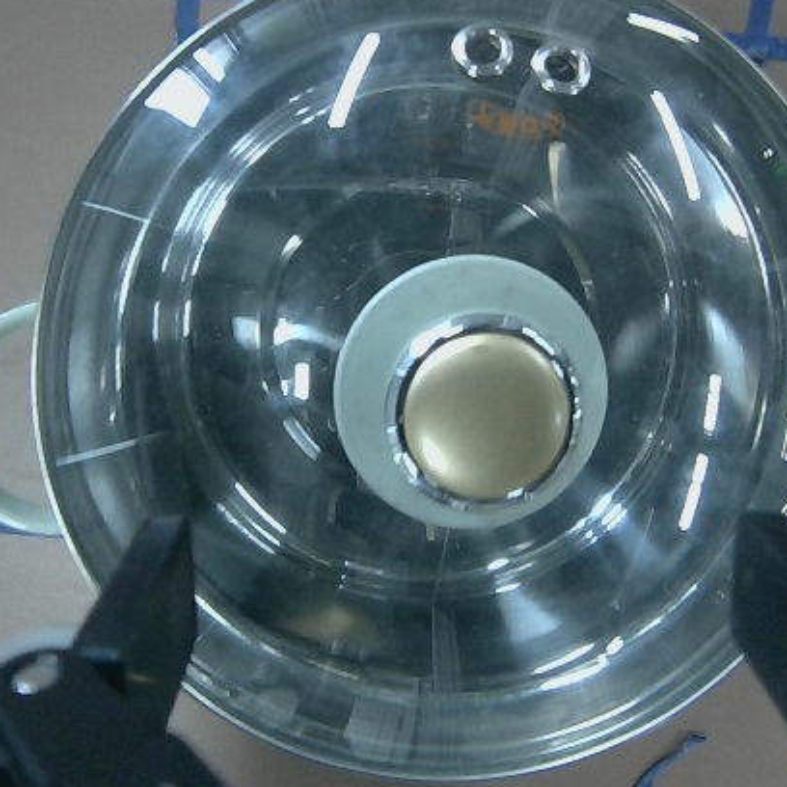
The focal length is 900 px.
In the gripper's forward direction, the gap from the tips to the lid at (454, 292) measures 0.07 m.
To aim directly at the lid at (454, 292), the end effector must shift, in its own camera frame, up.
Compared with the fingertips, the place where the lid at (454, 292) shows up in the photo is higher.
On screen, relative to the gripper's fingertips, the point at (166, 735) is lower.
